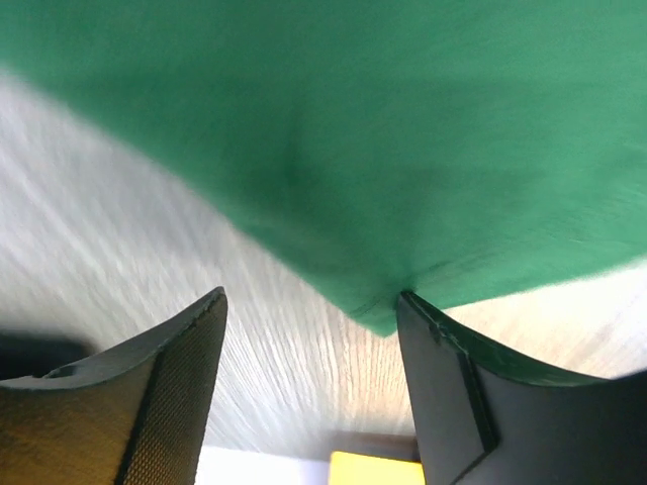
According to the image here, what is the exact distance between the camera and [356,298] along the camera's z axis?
16.3 cm

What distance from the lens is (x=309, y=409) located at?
28.5 cm

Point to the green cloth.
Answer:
[389, 313]

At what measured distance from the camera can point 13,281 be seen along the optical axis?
0.610ft

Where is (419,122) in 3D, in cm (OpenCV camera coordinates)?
(2.3, -3.0, 9.8)

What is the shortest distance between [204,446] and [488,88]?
458 mm

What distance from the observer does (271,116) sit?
101 millimetres

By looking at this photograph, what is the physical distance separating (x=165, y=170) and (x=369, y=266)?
76 millimetres

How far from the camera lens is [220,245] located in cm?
14.6

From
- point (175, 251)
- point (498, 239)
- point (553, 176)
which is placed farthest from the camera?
point (175, 251)

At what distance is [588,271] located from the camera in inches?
5.23

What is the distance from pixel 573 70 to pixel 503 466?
0.080 m

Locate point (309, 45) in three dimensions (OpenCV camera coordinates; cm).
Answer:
(-0.3, -4.3, 8.6)

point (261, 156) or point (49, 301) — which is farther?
point (49, 301)

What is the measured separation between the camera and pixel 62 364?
219 millimetres

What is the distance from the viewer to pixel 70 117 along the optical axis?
10.9 centimetres

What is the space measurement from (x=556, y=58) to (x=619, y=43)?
0.036 ft

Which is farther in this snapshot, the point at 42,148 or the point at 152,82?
the point at 42,148
